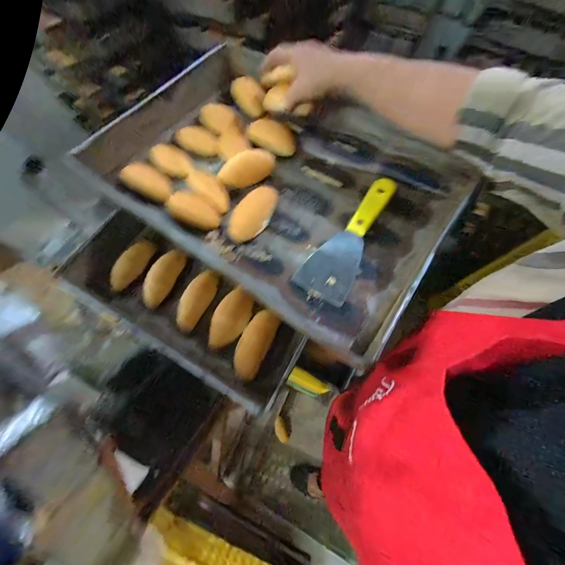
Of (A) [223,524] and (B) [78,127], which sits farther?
(B) [78,127]

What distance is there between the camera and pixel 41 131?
1.45 metres

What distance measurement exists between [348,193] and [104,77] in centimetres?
157.6

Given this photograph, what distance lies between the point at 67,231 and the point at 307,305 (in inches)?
67.46

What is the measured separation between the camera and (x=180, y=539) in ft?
2.61

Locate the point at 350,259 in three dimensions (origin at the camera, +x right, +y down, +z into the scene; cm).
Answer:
(9.1, -3.1, 35.5)

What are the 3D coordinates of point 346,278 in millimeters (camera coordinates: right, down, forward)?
(83, -5, 348)

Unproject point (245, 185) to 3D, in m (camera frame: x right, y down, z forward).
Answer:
(-0.057, -0.149, 0.408)

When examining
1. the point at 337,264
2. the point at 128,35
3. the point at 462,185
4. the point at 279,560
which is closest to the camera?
the point at 337,264

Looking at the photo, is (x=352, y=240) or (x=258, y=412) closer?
(x=258, y=412)

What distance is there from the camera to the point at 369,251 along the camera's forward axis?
1.178ft

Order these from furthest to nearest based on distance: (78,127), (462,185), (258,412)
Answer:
(78,127) > (462,185) > (258,412)

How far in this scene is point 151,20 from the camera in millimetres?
1063

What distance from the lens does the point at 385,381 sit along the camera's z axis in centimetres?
27.7

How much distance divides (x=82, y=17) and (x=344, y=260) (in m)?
1.56

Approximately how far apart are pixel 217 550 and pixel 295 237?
39.52 inches

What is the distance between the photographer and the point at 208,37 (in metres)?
1.05

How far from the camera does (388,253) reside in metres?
0.36

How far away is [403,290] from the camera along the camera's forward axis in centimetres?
32.9

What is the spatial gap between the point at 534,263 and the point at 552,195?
2.69 inches

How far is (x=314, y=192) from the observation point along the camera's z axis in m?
0.41

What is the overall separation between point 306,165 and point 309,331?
270 mm

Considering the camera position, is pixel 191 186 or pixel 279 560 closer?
pixel 191 186
